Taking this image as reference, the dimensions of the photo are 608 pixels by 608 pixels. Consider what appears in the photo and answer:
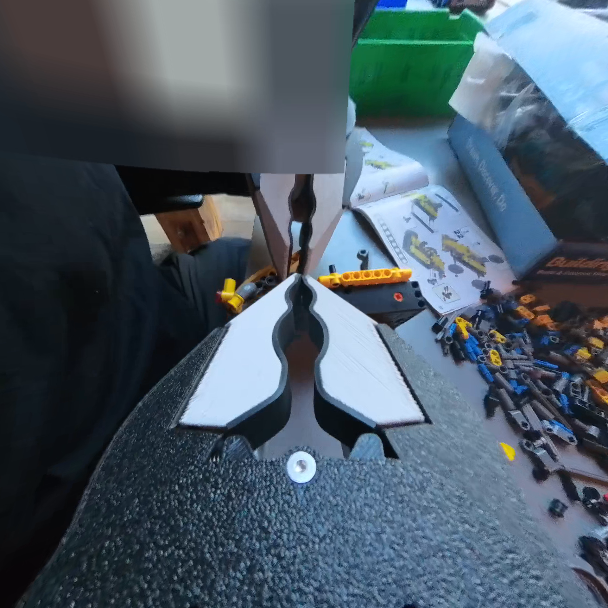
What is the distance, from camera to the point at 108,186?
23.0cm

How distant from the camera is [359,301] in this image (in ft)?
0.613

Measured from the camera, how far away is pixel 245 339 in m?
0.090

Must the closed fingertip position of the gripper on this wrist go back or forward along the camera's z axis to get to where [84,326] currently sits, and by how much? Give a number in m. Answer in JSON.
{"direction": "forward", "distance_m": 0.036}

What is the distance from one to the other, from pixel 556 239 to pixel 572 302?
0.078 m

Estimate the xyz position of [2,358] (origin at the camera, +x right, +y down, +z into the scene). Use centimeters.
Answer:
(-16.6, 3.0, 14.1)

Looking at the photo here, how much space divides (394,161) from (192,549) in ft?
1.451

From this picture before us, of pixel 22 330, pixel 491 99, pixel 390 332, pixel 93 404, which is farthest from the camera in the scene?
pixel 491 99

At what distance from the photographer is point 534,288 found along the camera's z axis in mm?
271

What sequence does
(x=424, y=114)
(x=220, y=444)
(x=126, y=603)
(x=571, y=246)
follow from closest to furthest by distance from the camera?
(x=126, y=603) < (x=220, y=444) < (x=571, y=246) < (x=424, y=114)

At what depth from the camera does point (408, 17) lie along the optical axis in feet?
1.648

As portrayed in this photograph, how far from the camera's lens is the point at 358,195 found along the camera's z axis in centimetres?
33.6

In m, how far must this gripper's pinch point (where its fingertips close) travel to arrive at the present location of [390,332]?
0.071

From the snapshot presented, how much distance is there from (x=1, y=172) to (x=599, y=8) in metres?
4.115

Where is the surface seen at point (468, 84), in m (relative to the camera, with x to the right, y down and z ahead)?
(0.204, -0.273, 0.317)

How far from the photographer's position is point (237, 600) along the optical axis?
3.7 cm

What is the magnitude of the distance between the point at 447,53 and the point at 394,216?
1.041 feet

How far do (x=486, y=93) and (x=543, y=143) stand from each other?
0.312 ft

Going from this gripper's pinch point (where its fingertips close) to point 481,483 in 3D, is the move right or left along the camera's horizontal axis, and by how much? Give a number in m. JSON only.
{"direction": "right", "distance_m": 0.037}

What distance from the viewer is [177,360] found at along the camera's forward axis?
0.287 meters

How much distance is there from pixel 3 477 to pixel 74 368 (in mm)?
63

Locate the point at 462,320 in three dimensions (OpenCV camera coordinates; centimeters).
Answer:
(15.2, 1.6, 24.6)

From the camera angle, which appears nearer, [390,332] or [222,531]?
[222,531]

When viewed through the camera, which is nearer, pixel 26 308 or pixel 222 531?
pixel 222 531

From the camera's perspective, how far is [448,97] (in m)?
0.450

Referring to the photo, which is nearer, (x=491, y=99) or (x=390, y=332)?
(x=390, y=332)

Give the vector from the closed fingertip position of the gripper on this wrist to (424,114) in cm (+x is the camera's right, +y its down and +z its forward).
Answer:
(22.6, -34.0, 32.4)
